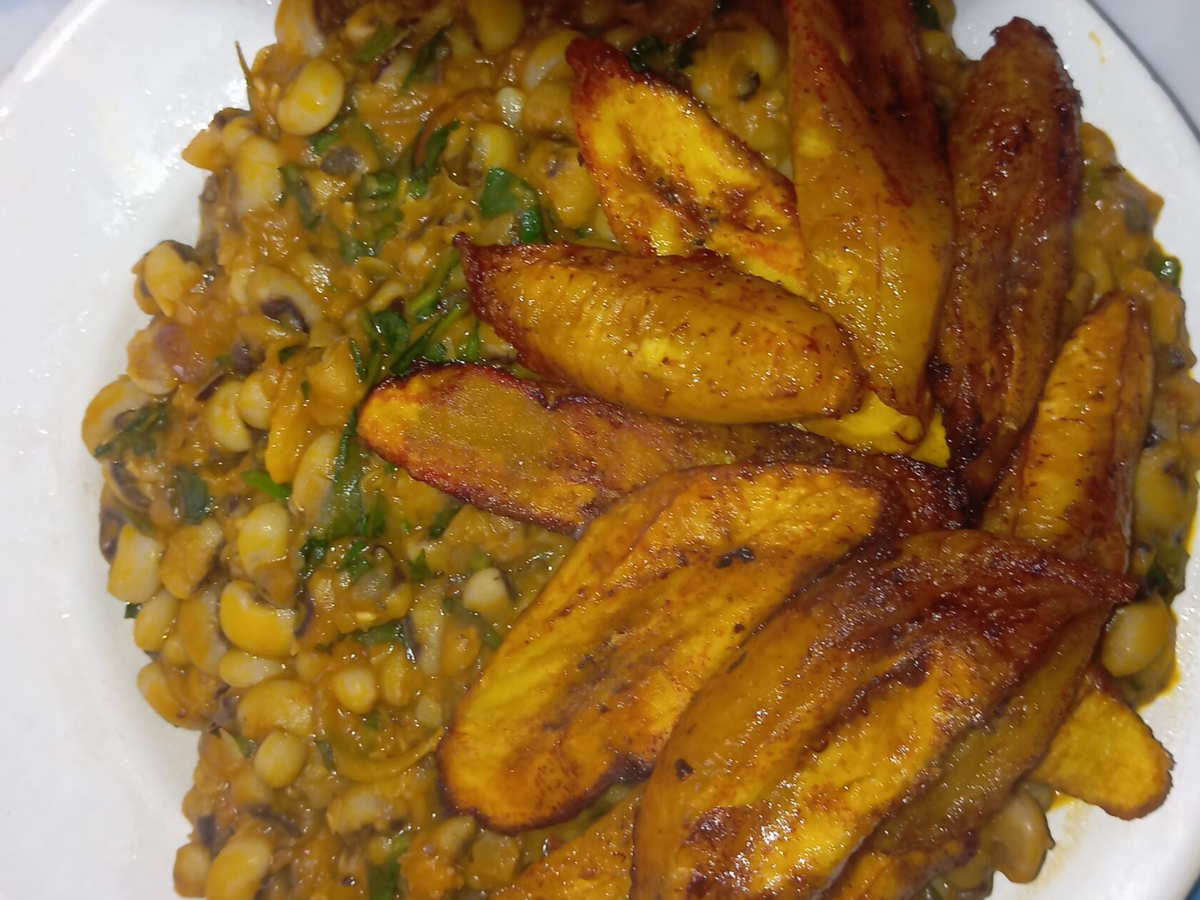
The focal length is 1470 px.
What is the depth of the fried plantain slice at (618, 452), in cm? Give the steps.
Endpoints: (365, 400), (959, 523)
Actual size: about 9.9 cm
Size in the image = sqrt((959 - 365)^2 + (523 - 400)^2) = 607 px
Depth = focal length * actual size / size in the image = 1470 * 9.9 / 607 = 24.0 cm
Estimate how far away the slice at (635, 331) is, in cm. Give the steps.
Endpoints: (477, 314), (851, 347)
Actual size: about 5.9 cm
Size in the image = sqrt((851 - 477)^2 + (347 - 314)^2) = 375 px
Depth = focal length * actual size / size in the image = 1470 * 5.9 / 375 = 23.1 cm
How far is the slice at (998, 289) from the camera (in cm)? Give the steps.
Endpoints: (1016, 19), (983, 498)
Actual size: about 8.0 cm
Size in the image = sqrt((1016 - 983)^2 + (498 - 19)^2) = 480 px
Depth = focal length * actual size / size in the image = 1470 * 8.0 / 480 = 24.5 cm
